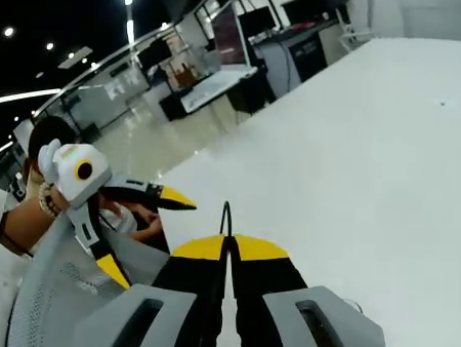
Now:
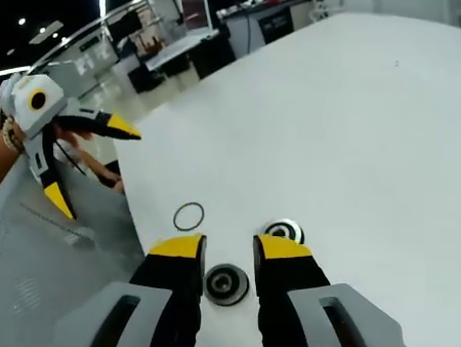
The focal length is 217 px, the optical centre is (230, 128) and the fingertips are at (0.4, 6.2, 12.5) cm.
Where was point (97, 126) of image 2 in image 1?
[148, 199]
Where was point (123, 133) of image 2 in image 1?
[177, 204]
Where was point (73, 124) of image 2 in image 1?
[119, 195]
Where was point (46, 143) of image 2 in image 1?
[92, 213]
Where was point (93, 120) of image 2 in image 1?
[143, 192]
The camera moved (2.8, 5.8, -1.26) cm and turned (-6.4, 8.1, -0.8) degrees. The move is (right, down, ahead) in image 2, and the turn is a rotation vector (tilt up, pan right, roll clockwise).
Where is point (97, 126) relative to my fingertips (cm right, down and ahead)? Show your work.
Match in image 1: (148, 199)
Lens distortion: too large to triangulate
Estimated depth ≈ 23.9 cm
Right of the camera ≈ -16.8 cm
Down from the camera ≈ -0.2 cm
Offset = (right, down, depth) − fingertips = (-16.8, -0.2, 23.9) − (0.4, 6.2, 12.5) = (-17.2, -6.4, 11.4) cm
Between the fingers? no
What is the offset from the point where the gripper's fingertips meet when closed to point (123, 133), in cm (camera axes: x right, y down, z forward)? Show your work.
Match in image 1: (177, 204)
Lens distortion: too large to triangulate
Estimated depth ≈ 24.2 cm
Right of the camera ≈ -13.0 cm
Down from the camera ≈ 0.7 cm
Offset = (right, down, depth) − fingertips = (-13.0, 0.7, 24.2) − (0.4, 6.2, 12.5) = (-13.4, -5.5, 11.7) cm
Between the fingers? no
